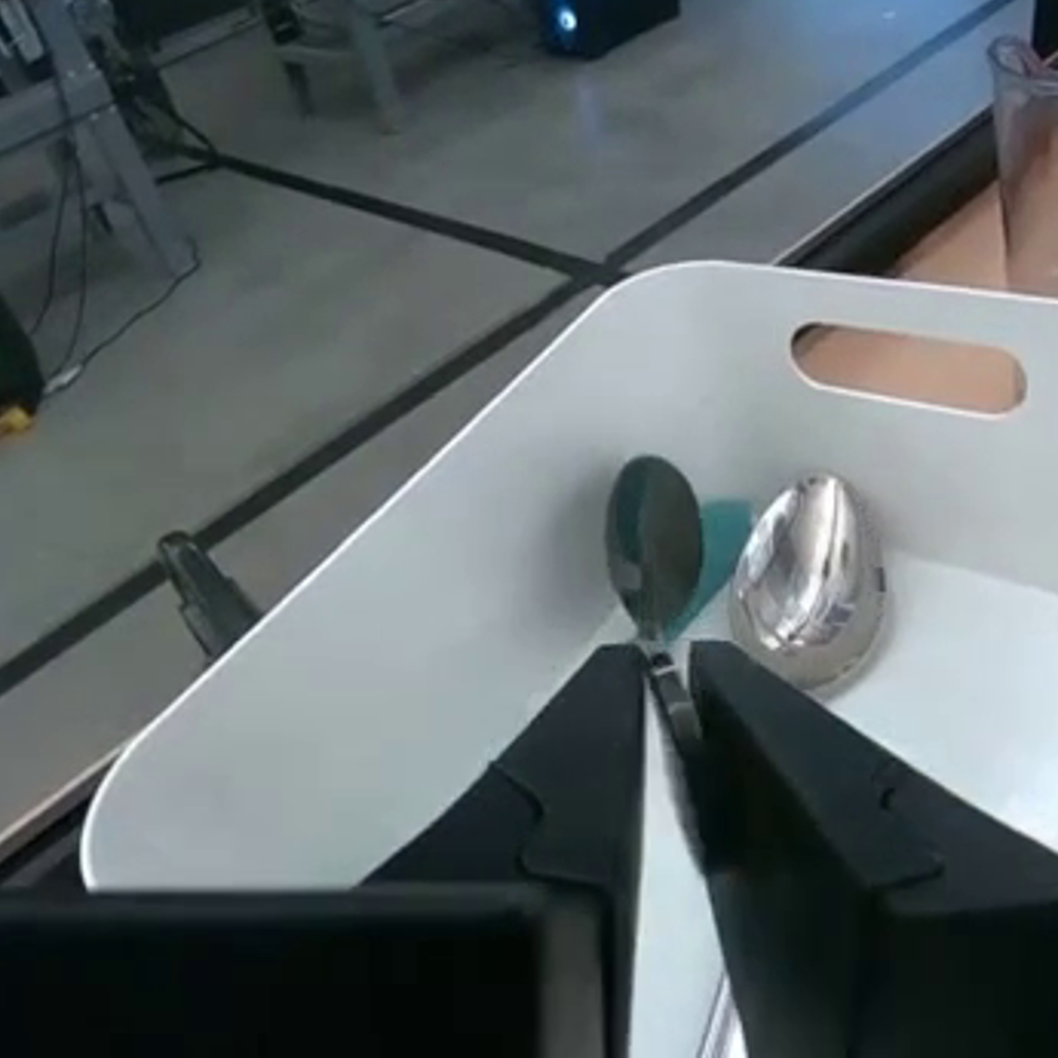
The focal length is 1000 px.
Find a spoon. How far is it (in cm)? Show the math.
Position in the image: (811, 587)
Edges: (742, 553), (884, 610)
Apparent size = sqrt((884 - 742)^2 + (610 - 553)^2) = 153 px
Physical size ≈ 3.8 cm
Distance = focal length * physical size / apparent size = 1000 * 3.8 / 153 = 24.8 cm
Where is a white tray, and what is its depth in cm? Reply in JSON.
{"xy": [354, 709], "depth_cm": 20.5}
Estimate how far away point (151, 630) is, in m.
1.634
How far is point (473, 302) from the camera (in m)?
2.286
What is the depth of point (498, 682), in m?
0.240
